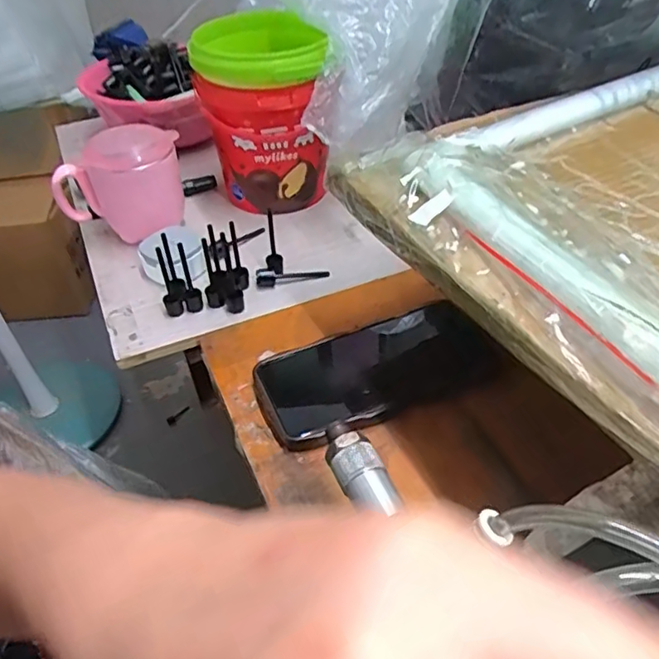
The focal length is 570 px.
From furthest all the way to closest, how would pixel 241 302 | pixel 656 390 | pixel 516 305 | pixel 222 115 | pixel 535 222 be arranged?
pixel 222 115 → pixel 241 302 → pixel 535 222 → pixel 516 305 → pixel 656 390

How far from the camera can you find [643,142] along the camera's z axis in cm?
36.9

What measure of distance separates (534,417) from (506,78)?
26.0 centimetres

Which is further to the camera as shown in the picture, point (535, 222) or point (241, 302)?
point (241, 302)

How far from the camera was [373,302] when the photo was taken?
457mm

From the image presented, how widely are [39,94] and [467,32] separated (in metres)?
1.24

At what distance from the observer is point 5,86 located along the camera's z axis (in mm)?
1361

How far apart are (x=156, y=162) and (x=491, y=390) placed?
0.33 metres

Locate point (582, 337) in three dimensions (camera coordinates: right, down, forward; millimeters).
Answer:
(101, 3, 232)

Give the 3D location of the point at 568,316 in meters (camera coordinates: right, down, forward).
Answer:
(0.098, -0.005, 0.240)

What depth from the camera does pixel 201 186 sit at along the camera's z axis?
607mm

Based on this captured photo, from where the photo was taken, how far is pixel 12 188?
4.707 feet

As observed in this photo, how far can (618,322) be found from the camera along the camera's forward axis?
22.5 centimetres

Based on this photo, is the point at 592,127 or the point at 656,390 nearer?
the point at 656,390

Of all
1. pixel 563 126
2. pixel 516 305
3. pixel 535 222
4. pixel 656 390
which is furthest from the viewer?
pixel 563 126

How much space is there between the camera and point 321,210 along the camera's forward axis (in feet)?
1.92

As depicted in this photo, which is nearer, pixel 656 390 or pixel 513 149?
pixel 656 390

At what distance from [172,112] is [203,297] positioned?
0.880 ft

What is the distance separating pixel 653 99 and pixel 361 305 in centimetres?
24.2

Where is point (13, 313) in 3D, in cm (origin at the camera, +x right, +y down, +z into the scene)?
(-93.5, -4.6, 167.3)

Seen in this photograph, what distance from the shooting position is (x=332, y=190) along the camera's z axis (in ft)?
1.22

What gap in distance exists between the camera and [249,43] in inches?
21.66

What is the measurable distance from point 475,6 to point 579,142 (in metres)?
0.14
